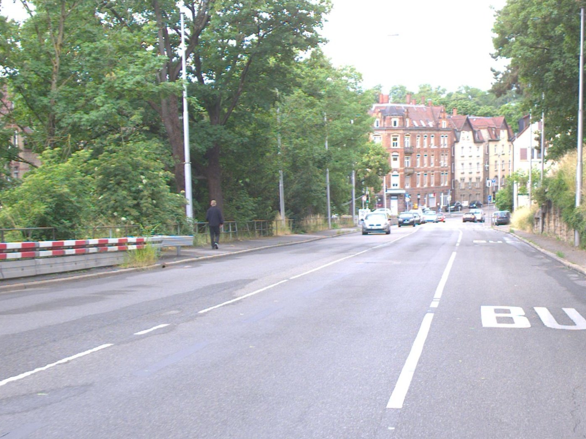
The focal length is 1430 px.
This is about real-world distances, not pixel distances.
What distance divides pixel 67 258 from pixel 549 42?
146ft

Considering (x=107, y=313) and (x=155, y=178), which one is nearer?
(x=107, y=313)

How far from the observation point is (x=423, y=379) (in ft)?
41.8

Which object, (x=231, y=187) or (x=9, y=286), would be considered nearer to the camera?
(x=9, y=286)

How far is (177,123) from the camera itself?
58432 millimetres

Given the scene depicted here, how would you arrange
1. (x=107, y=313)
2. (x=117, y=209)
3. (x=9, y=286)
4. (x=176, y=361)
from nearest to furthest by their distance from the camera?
(x=176, y=361) → (x=107, y=313) → (x=9, y=286) → (x=117, y=209)

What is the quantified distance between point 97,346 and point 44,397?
4.03m

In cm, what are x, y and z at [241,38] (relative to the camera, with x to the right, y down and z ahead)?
(-230, -807, 6413)

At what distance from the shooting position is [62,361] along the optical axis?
45.2ft

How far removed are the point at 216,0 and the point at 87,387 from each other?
55.6m

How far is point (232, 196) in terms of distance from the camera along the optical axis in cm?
6612

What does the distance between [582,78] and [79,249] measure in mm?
47470

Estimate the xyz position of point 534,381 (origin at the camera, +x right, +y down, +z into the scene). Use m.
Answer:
(2.12, 1.42, 12.57)

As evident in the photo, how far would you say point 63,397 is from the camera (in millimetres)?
11059

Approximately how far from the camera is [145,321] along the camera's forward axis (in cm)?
1859

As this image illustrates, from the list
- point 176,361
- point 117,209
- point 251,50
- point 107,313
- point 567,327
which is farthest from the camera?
point 251,50

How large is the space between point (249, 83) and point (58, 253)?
3648 centimetres

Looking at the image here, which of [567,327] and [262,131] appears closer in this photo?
[567,327]

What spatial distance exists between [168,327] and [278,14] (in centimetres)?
4651

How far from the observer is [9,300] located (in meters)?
22.8

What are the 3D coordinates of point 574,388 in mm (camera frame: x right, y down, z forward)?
(2421, 1441, 12286)

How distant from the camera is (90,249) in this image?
108 feet

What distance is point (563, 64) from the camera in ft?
232
